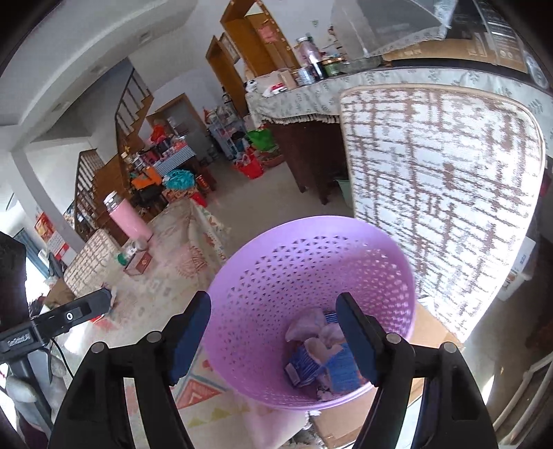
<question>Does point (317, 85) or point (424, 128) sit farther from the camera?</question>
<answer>point (317, 85)</answer>
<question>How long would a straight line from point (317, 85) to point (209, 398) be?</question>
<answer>103.3 cm</answer>
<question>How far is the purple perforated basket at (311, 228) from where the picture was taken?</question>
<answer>26.5 cm</answer>
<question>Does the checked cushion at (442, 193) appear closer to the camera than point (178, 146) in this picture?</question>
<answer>yep</answer>
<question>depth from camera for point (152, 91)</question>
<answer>336.9 cm</answer>
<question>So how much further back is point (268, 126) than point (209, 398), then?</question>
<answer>131.2 cm</answer>
